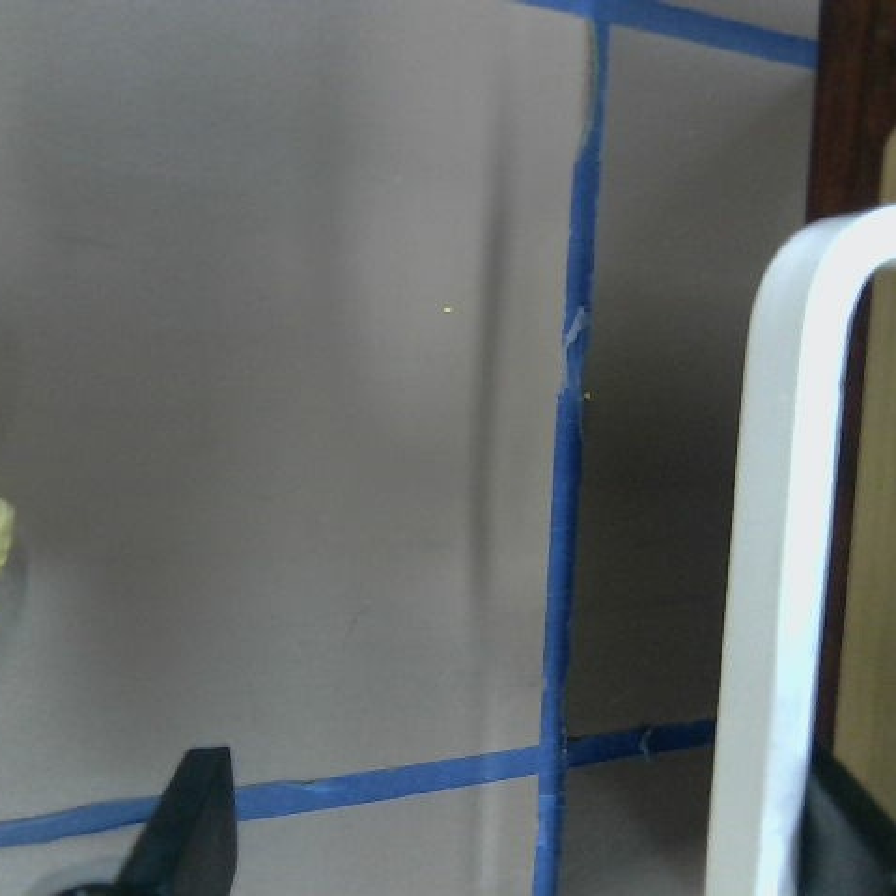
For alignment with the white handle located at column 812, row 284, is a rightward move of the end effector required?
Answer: yes
